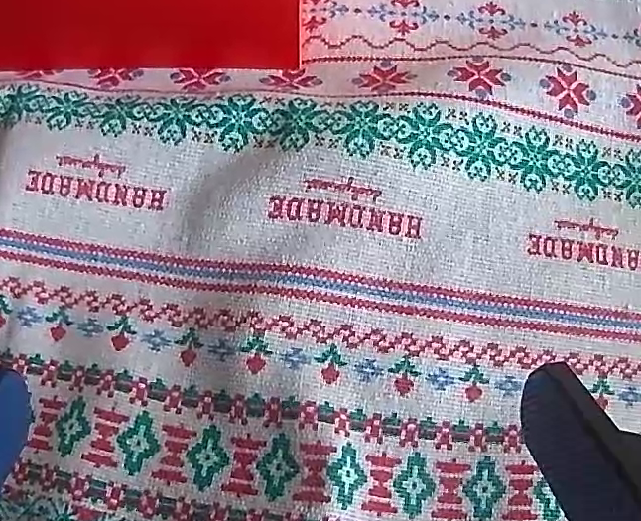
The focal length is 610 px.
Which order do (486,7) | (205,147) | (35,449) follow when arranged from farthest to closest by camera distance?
1. (486,7)
2. (205,147)
3. (35,449)

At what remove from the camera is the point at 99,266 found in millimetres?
158

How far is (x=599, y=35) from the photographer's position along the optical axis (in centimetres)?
17.7

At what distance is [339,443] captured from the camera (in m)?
0.141

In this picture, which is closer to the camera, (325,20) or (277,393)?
(277,393)

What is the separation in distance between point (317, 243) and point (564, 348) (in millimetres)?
72

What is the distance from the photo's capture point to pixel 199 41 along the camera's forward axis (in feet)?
0.545

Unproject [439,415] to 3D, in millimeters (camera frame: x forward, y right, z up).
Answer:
(148, 30, -39)

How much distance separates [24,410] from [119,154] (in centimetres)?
8.1

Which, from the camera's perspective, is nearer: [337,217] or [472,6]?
[337,217]

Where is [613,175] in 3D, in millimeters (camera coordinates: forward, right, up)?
(163, 86, 23)

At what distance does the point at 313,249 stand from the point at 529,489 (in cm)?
8.3

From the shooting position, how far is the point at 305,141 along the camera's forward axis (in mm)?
156

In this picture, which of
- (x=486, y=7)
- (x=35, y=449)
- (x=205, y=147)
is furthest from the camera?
(x=486, y=7)

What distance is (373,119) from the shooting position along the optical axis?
6.18 inches

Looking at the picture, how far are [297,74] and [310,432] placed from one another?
0.103m

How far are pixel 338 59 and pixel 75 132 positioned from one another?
81mm

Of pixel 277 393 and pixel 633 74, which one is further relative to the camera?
pixel 633 74

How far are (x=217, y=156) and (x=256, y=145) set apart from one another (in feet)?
0.036

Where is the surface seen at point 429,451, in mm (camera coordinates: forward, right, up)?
(145, 27, -47)

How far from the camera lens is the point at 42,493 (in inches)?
5.30

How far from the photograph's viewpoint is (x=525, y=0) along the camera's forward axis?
184 mm

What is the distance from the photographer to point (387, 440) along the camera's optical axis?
0.145m
